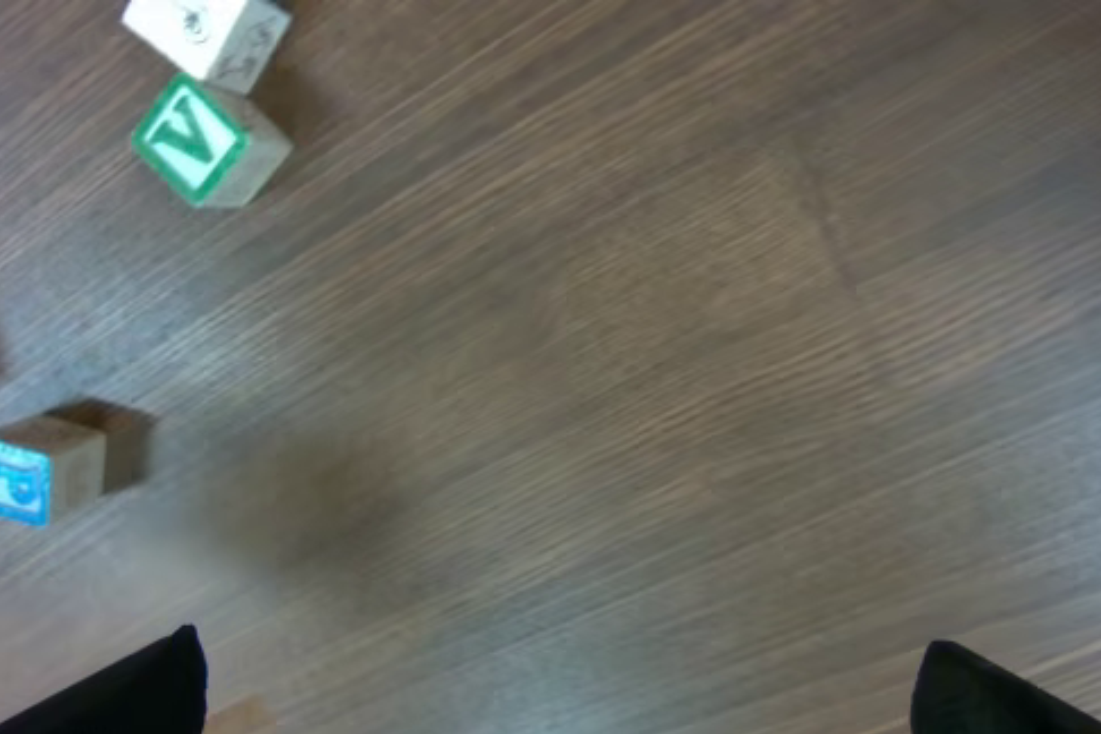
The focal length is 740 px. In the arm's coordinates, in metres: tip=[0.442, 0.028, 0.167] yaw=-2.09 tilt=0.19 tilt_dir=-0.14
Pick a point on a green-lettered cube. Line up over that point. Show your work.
Green-lettered cube: at (207, 139)
Where the gripper would land: (597, 383)
Offset right in the picture ≈ -0.119 m
Offset up in the picture ≈ 0.082 m
Picture right, in the arm's axes = (cos(yaw), sin(yaw)) = (cos(-2.09), sin(-2.09)) = (-0.496, -0.868)
Picture up, in the arm's axes = (-sin(yaw), cos(yaw)) = (0.868, -0.496)
Move = offset right × picture right + offset up × picture up = -0.119 × (-0.496, -0.868) + 0.082 × (0.868, -0.496) = (0.130, 0.063) m
Goal = tip + move = (0.442, 0.028) + (0.130, 0.063) = (0.572, 0.091) m
Length of the move = √(0.130² + 0.063²) = 0.144 m
Lined up before moving (within 0.02 m)? 0.144 ≥ 0.02, so no
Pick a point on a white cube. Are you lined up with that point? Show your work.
White cube: at (216, 35)
Where the gripper would land: (597, 383)
Offset right in the picture ≈ -0.113 m
Offset up in the picture ≈ 0.111 m
Picture right, in the arm's axes = (cos(yaw), sin(yaw)) = (cos(-2.09), sin(-2.09)) = (-0.496, -0.868)
Picture up, in the arm's axes = (-sin(yaw), cos(yaw)) = (0.868, -0.496)
Move = offset right × picture right + offset up × picture up = -0.113 × (-0.496, -0.868) + 0.111 × (0.868, -0.496) = (0.152, 0.043) m
Goal = tip + move = (0.442, 0.028) + (0.152, 0.043) = (0.594, 0.071) m
Length of the move = √(0.152² + 0.043²) = 0.158 m
Lined up (within 0.02 m)? 0.158 ≥ 0.02, so no
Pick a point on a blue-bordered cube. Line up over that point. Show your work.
Blue-bordered cube: at (39, 456)
Where the gripper would land: (597, 383)
Offset right in the picture ≈ -0.197 m
Offset up in the picture ≈ -0.024 m
Picture right, in the arm's axes = (cos(yaw), sin(yaw)) = (cos(-2.09), sin(-2.09)) = (-0.496, -0.868)
Picture up, in the arm's axes = (-sin(yaw), cos(yaw)) = (0.868, -0.496)
Move = offset right × picture right + offset up × picture up = -0.197 × (-0.496, -0.868) + (-0.024) × (0.868, -0.496) = (0.077, 0.183) m
Goal = tip + move = (0.442, 0.028) + (0.077, 0.183) = (0.519, 0.211) m
Length of the move = √(0.077² + 0.183²) = 0.199 m
Lined up before moving (within 0.02 m)? 0.199 ≥ 0.02, so no
